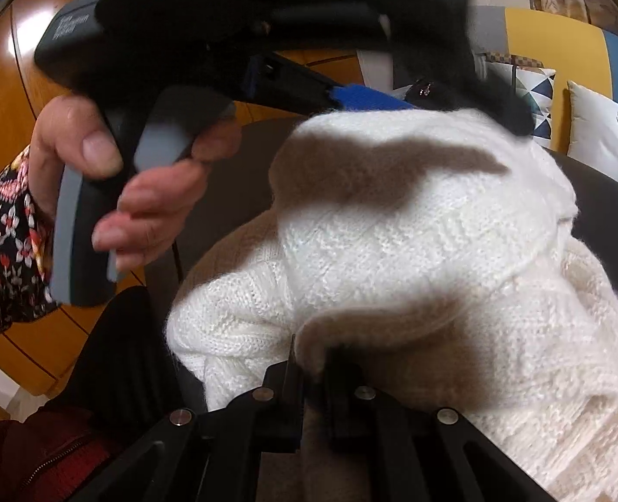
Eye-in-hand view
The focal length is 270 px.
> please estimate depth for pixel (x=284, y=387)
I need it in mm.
85 mm
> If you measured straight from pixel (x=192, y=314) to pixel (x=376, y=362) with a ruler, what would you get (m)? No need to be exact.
0.08 m
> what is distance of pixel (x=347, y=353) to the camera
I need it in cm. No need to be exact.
10 cm
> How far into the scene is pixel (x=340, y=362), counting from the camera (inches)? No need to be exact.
4 in
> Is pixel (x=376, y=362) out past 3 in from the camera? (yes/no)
yes
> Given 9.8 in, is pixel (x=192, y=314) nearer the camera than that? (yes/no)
yes
